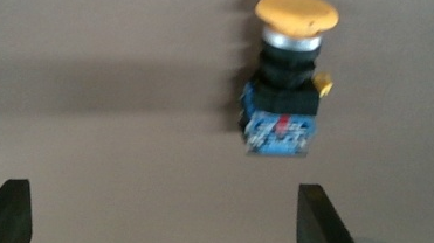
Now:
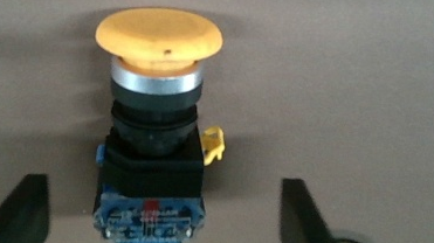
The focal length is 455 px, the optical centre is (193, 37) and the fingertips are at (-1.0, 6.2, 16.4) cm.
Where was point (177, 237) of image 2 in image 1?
[298, 142]
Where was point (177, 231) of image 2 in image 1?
[298, 138]
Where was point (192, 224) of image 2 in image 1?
[308, 134]
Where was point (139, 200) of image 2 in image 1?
[277, 115]
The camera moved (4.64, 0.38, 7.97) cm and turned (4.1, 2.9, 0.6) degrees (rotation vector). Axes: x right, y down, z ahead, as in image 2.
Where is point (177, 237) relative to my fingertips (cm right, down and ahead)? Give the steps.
In image 1: (298, 142)
Lens distortion: small
Corrected for the turn = (298, 142) rotated by (-4.1, -2.9, -0.6) degrees = (277, 175)
Disparity in x = 277 − 177 = 100 px
Pixels from centre = 277 − 193 = 84 px
Depth = (focal length × move right − pixels from centre × move ahead) / disparity = (455 × 4.64 − 84 × 7.97) / 100 = (2111.2 − 669.48) / 100 = 1441.72 / 100 = 14.4 cm
Right of the camera = (x − centre x) × depth / focal length = (177 − 193) × 14.4 / 455 = -0.5 cm
Down from the camera = (y − centre y) × depth / focal length = (237 − 37) × 14.4 / 455 = 6.3 cm
From the fingertips = (right, down, depth) − fingertips = (-0.5, 6.3, 14.4) − (-1.0, 6.2, 16.4) = (0.5, 0.1, -2.0) cm
Is that point where the fingertips would close? yes
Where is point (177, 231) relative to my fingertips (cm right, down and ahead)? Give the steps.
In image 1: (298, 138)
Lens distortion: small
Corrected for the turn = (298, 138) rotated by (-4.1, -2.9, -0.6) degrees = (277, 171)
Disparity in x = 277 − 177 = 100 px
Pixels from centre = 277 − 193 = 84 px
Depth = (focal length × move right − pixels from centre × move ahead) / disparity = (455 × 4.64 − 84 × 7.97) / 100 = (2111.2 − 669.48) / 100 = 1441.72 / 100 = 14.4 cm
Right of the camera = (x − centre x) × depth / focal length = (177 − 193) × 14.4 / 455 = -0.5 cm
Down from the camera = (y − centre y) × depth / focal length = (231 − 37) × 14.4 / 455 = 6.1 cm
From the fingertips = (right, down, depth) − fingertips = (-0.5, 6.1, 14.4) − (-1.0, 6.2, 16.4) = (0.5, -0.1, -2.0) cm
Is that point where the fingertips would close? yes
